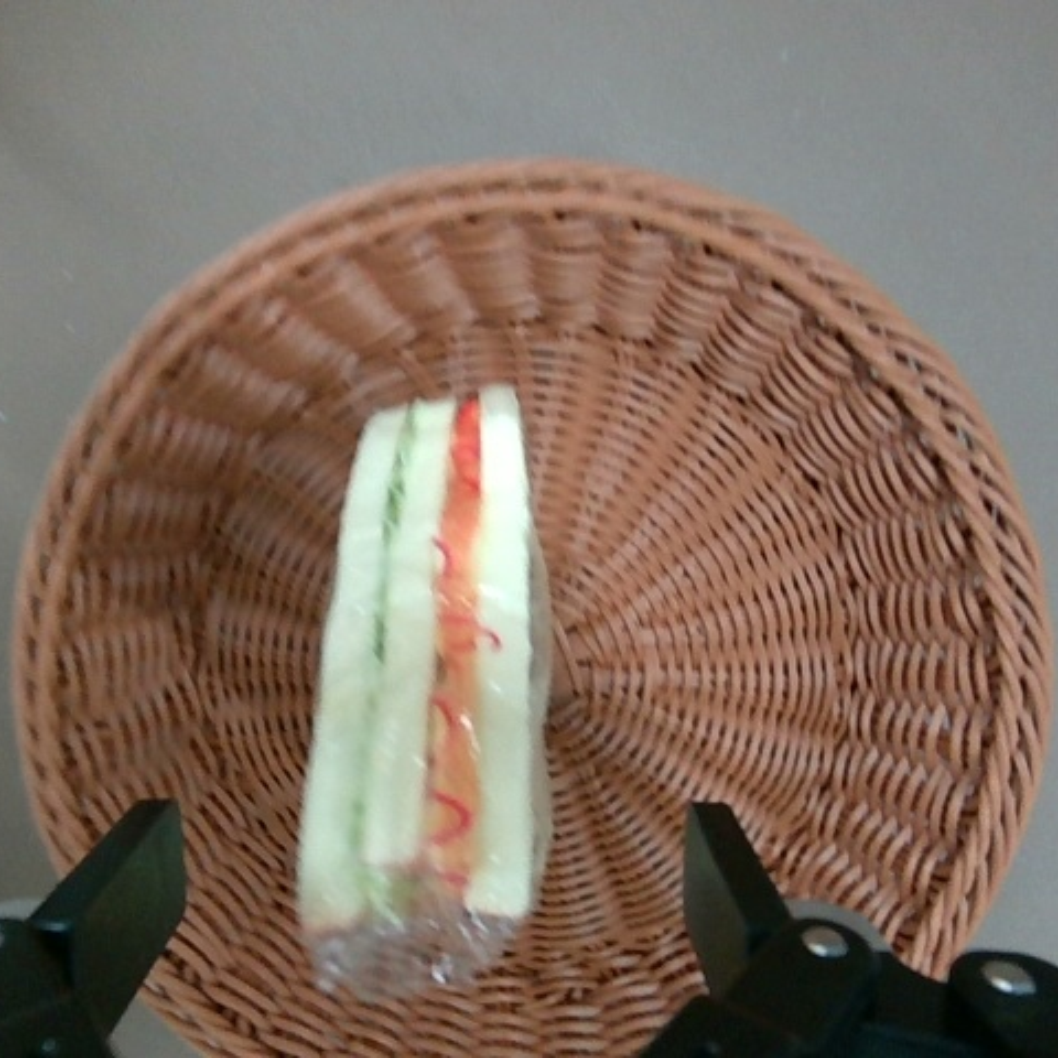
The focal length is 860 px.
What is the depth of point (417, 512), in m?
0.221
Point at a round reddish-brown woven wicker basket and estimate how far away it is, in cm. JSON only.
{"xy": [799, 607], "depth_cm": 27.5}
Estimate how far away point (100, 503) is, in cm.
24.4
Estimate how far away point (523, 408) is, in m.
0.271
